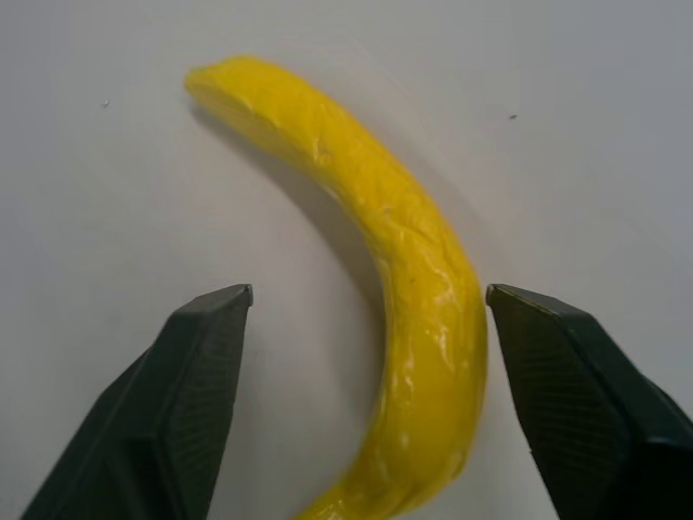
**How far is the point at (480, 196) located from the banana located at (407, 281) (millimetres)? Digits only.**
52

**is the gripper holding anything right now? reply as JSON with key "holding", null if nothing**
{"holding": null}

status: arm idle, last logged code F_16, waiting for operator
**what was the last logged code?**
F_16

**Which lies at the greater depth: the banana located at (407, 281) or the point at (273, 185)?**
point at (273, 185)

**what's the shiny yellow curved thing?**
a banana, possibly a fake one

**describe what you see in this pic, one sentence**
A glossy yellow banana lies on a plain whitish surface between the two dark fingers of an open gripper.

